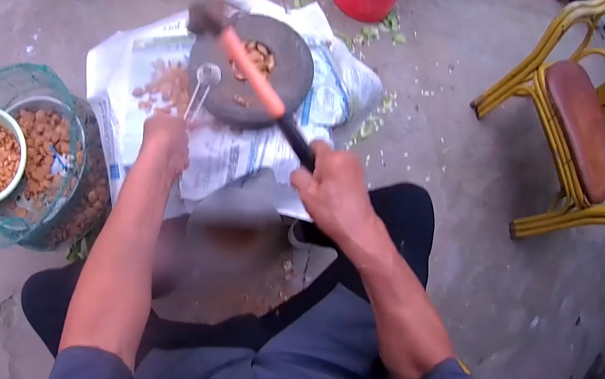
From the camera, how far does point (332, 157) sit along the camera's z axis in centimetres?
35.8

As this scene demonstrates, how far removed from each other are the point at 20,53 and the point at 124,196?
128.3 cm

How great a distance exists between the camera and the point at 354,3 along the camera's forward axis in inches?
44.21

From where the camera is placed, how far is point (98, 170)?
63.6cm

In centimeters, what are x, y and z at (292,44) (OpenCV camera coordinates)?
(-0.7, -24.6, 54.0)

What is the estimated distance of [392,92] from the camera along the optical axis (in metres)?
1.198

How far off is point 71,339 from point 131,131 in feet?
1.268

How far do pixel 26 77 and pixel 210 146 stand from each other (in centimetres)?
46.8

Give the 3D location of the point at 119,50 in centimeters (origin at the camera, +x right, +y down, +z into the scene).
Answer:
(-35.3, -27.8, 55.1)

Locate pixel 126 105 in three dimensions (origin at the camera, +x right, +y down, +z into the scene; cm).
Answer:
(-31.0, -14.9, 52.6)

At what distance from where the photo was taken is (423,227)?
0.562 m

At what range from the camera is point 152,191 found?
0.362 meters

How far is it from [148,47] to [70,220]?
41.7 cm

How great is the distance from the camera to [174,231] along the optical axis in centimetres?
80.0

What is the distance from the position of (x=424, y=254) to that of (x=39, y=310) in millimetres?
690

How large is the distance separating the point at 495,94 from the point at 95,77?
4.710 feet

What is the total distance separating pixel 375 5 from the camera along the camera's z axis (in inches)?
44.03

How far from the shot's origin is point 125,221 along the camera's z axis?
1.088 feet
